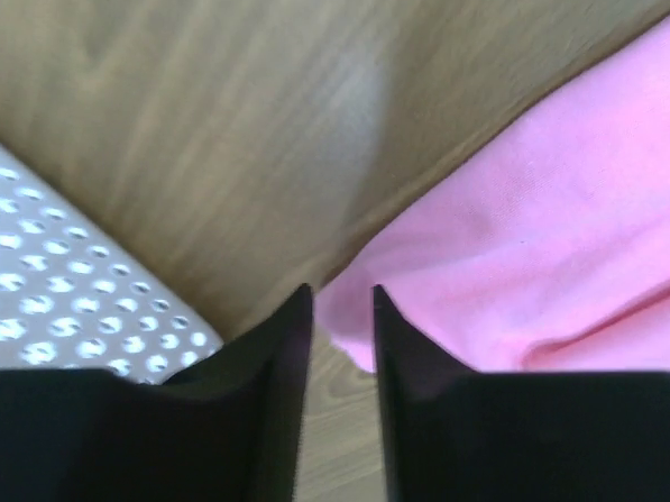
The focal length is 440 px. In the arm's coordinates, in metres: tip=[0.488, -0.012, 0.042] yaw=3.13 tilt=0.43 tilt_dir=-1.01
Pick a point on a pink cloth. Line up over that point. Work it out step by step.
Pink cloth: at (561, 254)
Where the gripper would land: (350, 268)
Gap right in the picture ≈ 0.070 m
Gap up in the picture ≈ 0.012 m
Picture right, in the arm's axes = (cos(yaw), sin(yaw)) = (cos(3.13), sin(3.13)) = (-1.000, 0.012)
Picture up, in the arm's axes = (-sin(yaw), cos(yaw)) = (-0.012, -1.000)
Move = gap right * picture right + gap up * picture up = 0.070 * (-1.000, 0.012) + 0.012 * (-0.012, -1.000) = (-0.070, -0.011) m
Target = tip + move = (0.488, -0.012) + (-0.070, -0.011) = (0.418, -0.023) m
Distance to move = sqrt((-0.070)^2 + (-0.011)^2) = 0.071 m
Lined up already (within 0.02 m)? 0.071 >= 0.02, so no
